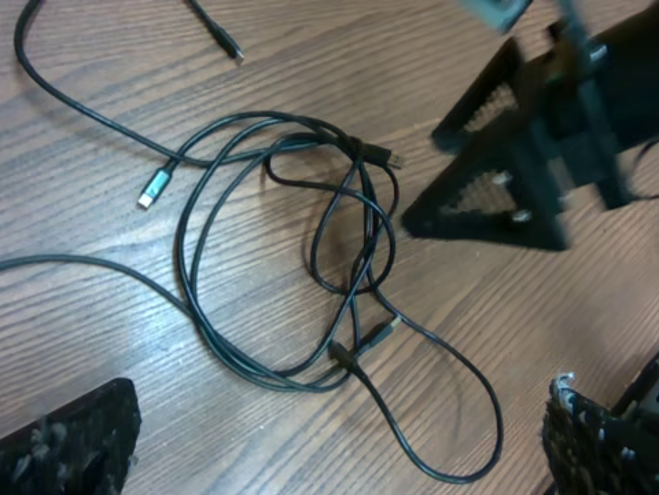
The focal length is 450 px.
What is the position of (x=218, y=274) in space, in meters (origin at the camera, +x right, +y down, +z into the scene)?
(-0.079, 0.019, 0.324)

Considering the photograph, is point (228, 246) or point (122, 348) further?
point (228, 246)

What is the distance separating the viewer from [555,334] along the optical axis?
462 mm

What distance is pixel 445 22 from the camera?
0.489 m

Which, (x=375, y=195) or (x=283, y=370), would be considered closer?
(x=283, y=370)

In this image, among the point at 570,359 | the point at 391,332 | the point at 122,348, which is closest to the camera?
the point at 122,348

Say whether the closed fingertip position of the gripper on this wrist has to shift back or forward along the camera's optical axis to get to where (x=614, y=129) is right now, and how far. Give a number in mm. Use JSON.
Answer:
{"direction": "forward", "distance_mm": 98}

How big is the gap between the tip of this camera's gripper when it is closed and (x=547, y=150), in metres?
0.139

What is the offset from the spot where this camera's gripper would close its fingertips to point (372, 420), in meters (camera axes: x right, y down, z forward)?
(0.031, 0.103, 0.257)

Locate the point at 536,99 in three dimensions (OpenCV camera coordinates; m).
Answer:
(0.086, -0.061, 0.181)

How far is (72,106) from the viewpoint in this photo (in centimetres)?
30.1

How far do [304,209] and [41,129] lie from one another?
0.186 metres

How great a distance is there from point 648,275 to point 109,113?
0.632m

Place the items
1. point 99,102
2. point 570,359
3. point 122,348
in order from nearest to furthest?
point 122,348
point 99,102
point 570,359

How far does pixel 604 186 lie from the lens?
188 millimetres

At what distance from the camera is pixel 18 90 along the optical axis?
0.294 meters

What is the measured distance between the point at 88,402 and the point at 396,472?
324mm

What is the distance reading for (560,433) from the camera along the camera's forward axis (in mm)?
87

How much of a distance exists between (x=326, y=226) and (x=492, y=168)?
0.633ft

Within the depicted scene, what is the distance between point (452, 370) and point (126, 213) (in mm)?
294

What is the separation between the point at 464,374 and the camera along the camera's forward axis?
399mm

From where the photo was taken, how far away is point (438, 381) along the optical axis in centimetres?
38.6

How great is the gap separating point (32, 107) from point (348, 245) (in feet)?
0.788

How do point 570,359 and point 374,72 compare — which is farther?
point 570,359

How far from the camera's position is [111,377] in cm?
28.3

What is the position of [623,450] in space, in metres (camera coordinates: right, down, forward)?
(0.047, 0.032, 0.068)

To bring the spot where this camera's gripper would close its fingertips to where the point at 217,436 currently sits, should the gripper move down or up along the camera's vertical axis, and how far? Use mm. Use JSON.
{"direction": "down", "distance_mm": 93}
